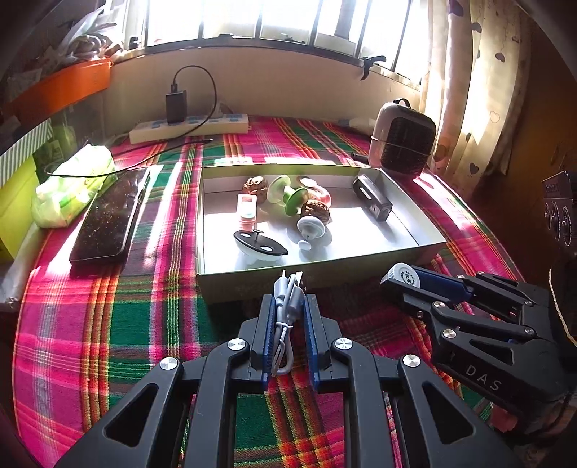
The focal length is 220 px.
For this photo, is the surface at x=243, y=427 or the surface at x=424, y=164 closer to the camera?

The surface at x=243, y=427.

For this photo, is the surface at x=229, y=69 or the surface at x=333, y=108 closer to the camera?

The surface at x=229, y=69.

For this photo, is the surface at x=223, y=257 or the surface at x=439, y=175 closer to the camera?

The surface at x=223, y=257.

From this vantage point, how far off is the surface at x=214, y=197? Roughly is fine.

Around 24 centimetres.

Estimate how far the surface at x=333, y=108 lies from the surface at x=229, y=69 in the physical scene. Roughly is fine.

Around 30 centimetres.

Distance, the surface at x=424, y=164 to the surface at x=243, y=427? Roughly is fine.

Around 45 centimetres.

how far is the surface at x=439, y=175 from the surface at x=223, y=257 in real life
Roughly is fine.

Around 58 centimetres.

